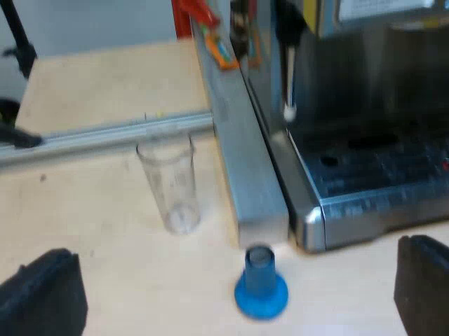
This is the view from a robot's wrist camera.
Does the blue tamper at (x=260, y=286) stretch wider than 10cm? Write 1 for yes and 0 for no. 0
